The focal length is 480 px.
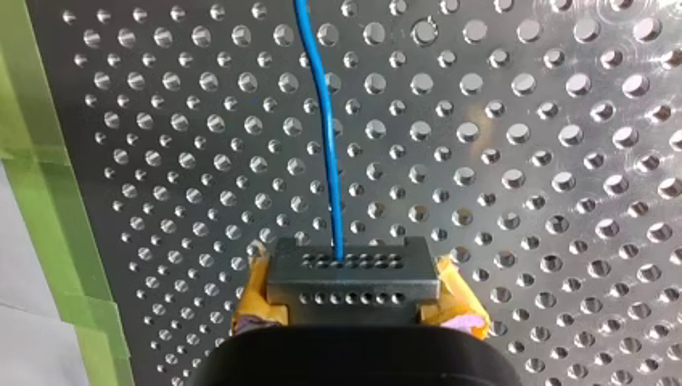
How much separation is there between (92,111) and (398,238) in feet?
0.56

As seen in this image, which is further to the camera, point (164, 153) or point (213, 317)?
point (213, 317)

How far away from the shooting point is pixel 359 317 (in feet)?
0.38

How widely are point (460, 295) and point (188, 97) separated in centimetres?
17.2

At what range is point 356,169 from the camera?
228 millimetres

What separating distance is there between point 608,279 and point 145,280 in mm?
253

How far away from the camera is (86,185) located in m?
0.28

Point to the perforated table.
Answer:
[521,161]

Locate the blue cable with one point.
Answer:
(327, 123)

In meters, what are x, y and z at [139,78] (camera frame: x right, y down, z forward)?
(-0.101, -0.063, 0.240)

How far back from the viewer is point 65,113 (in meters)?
0.26

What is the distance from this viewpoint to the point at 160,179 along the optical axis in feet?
0.85

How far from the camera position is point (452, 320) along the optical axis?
11.5cm

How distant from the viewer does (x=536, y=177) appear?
20.7cm

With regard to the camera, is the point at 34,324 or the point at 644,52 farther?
the point at 34,324

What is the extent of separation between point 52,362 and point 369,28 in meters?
0.34

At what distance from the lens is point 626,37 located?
17.7 cm

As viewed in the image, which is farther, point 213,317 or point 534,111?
point 213,317

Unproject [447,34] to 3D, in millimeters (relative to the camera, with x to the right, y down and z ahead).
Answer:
(42, -68, 193)
